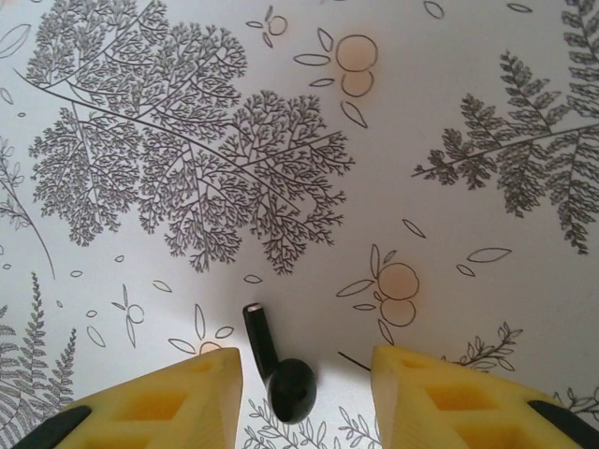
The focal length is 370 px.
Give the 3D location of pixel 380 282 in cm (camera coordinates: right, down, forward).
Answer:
(2.0, 1.5, 9.5)

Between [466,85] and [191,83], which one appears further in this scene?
[191,83]

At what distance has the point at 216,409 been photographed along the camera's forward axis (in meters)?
0.071

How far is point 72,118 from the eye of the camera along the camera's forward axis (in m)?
0.129

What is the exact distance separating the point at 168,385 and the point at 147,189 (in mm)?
69

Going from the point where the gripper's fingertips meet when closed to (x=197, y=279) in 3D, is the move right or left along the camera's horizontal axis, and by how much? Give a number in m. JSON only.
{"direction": "left", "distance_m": 0.034}

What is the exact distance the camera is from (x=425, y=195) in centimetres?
9.0

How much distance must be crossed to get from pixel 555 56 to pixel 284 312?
0.297 feet

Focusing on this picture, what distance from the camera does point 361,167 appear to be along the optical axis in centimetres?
9.5

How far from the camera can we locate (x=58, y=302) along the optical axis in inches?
5.31

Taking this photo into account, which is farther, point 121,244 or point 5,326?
point 5,326

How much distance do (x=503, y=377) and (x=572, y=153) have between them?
0.054m

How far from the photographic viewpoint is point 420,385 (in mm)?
69

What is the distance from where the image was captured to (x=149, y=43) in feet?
0.382

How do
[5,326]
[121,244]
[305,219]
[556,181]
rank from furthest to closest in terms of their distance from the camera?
[5,326]
[121,244]
[305,219]
[556,181]

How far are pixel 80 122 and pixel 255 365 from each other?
103mm

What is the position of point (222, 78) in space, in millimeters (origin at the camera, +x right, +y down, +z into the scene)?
(-24, -43, 108)

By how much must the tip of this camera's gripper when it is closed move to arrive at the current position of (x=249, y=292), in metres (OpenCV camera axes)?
(-0.017, -0.016, 0.014)

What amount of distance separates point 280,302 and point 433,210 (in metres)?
0.049

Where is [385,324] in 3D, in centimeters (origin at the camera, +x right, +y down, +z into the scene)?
(2.2, 2.6, 9.5)

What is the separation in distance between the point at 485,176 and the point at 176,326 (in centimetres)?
10.0

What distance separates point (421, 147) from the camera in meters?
0.090

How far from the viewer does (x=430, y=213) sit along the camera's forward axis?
9.0 cm

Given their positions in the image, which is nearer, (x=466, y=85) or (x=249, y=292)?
(x=466, y=85)

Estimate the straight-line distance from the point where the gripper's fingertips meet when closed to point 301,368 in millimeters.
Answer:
6

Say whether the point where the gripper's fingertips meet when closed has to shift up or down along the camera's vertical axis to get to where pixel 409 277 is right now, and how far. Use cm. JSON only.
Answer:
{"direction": "up", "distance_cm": 2.2}

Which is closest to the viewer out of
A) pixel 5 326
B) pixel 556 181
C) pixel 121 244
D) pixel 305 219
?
pixel 556 181
